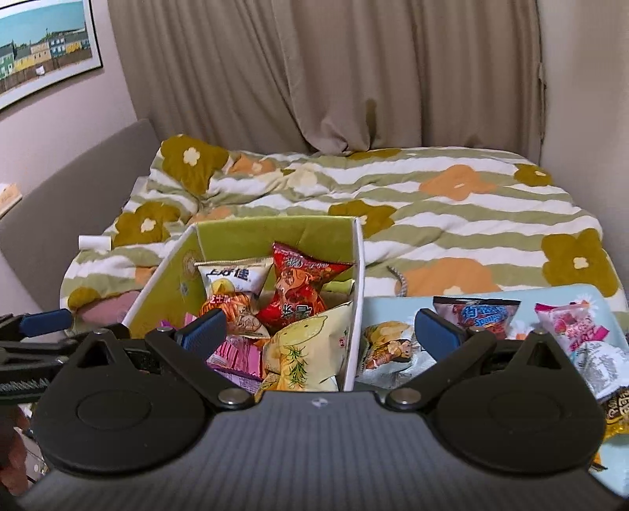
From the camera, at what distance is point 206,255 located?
1.417 feet

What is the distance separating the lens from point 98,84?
40.25 inches

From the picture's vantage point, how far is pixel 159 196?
109.3 centimetres

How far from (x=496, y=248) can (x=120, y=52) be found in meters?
1.991

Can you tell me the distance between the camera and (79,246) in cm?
76.7

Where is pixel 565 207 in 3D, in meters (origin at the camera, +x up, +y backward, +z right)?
(0.130, -0.741, 0.860)

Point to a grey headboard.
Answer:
[66, 196]

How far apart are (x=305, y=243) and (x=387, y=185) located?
0.711m

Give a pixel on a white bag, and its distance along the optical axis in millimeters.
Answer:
(232, 277), 372 millimeters

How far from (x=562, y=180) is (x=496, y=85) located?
1.775 feet

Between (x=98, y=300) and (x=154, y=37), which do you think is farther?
(x=154, y=37)

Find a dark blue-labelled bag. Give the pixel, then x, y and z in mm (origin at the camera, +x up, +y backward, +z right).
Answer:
(477, 314), at (-78, -287, 179)

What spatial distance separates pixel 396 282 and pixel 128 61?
1.739m

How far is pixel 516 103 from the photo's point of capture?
1066mm

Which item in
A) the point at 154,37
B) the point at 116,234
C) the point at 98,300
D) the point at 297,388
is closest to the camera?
the point at 297,388

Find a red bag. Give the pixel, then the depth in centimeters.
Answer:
(302,286), 34.9 centimeters

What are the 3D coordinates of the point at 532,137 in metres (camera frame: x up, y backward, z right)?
(0.539, -1.106, 1.082)

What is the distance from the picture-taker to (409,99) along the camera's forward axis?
1.188 metres

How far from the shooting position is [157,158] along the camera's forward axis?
110.1 cm

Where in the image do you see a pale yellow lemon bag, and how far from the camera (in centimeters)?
(310,349), 21.9 centimeters

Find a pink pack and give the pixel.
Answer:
[574, 326]

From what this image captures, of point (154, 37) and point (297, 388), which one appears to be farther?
point (154, 37)

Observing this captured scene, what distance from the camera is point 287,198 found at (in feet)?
3.439
